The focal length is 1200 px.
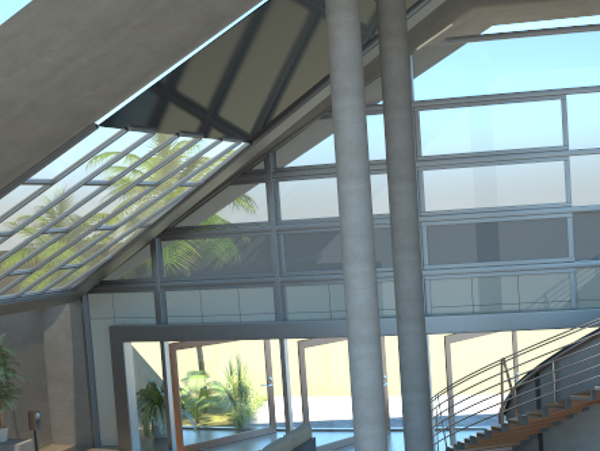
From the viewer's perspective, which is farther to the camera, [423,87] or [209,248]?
[209,248]

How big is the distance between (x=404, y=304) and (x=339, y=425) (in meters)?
5.52

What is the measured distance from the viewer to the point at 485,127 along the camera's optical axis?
63.3 feet

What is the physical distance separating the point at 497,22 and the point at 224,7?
8688mm

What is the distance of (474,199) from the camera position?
63.5ft

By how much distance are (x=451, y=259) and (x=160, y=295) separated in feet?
17.8

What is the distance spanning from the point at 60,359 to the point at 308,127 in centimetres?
677

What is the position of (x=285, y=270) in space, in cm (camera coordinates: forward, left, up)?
(2055, 25, -77)

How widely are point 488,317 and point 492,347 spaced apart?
1244 millimetres

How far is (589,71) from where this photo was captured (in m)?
18.9

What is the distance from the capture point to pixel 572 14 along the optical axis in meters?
20.3

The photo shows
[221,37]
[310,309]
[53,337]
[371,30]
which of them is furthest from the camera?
[53,337]

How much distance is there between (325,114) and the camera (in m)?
20.1

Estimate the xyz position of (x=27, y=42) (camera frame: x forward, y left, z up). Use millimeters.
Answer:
(11334, 2475, 1658)

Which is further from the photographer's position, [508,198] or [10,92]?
[508,198]

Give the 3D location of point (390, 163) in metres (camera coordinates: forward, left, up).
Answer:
(15.69, -1.18, 0.81)

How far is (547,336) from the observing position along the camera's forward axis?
3539cm

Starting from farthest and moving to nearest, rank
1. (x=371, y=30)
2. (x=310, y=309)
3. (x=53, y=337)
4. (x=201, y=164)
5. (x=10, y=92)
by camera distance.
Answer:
(x=53, y=337) → (x=310, y=309) → (x=201, y=164) → (x=371, y=30) → (x=10, y=92)

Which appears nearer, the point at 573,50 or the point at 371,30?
the point at 371,30

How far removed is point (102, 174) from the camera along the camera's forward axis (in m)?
16.3

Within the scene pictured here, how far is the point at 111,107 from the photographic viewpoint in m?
14.2

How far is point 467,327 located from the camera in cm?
1916

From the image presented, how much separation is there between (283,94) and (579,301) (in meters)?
5.80
